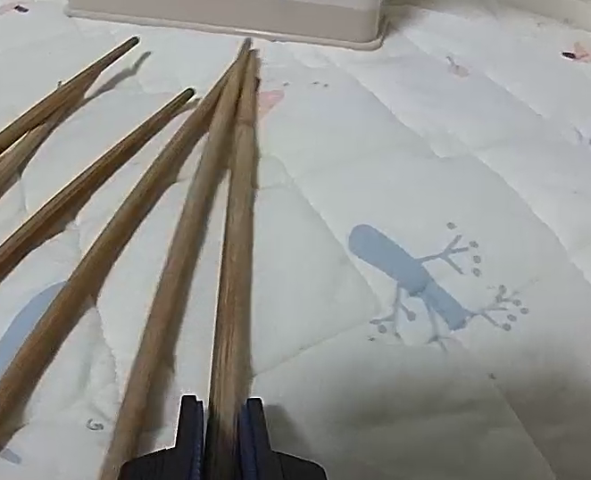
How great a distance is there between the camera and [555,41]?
0.311m

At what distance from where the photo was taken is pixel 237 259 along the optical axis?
6.37 inches

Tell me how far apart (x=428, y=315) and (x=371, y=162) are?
7.1cm

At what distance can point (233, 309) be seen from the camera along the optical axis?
14.9cm

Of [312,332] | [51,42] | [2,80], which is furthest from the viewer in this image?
[51,42]

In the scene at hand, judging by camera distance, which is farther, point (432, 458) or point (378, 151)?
point (378, 151)

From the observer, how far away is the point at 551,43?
1.016ft

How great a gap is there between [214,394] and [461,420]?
6.4 centimetres

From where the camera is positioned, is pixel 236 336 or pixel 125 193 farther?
pixel 125 193

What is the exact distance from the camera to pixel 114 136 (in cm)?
20.8

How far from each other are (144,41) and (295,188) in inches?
5.60

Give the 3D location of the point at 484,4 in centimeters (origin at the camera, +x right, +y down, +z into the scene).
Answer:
(12.6, -15.2, 32.1)

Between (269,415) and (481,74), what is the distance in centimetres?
21.8

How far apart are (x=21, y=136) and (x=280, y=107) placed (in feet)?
0.357

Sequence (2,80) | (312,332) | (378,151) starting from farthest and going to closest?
(2,80)
(378,151)
(312,332)

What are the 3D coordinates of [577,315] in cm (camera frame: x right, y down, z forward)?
(9.2, 2.2, 16.0)

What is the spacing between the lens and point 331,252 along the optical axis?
0.559ft

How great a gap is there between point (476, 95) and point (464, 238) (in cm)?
10.7

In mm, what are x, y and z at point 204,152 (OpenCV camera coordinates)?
(-32, -32, 197)

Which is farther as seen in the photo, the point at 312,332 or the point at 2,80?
the point at 2,80

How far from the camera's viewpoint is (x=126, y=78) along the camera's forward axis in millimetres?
241

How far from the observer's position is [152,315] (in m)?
0.145

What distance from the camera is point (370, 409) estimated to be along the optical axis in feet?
0.436
